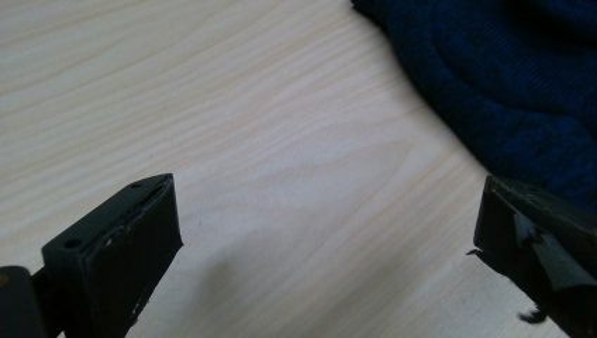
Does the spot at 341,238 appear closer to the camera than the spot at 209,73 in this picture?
yep
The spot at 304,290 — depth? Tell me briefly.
About 4 inches from the camera.
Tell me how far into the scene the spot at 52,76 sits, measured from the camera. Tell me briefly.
Roughly 6 inches.
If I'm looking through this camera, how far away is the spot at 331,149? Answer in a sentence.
The depth is 5 inches.
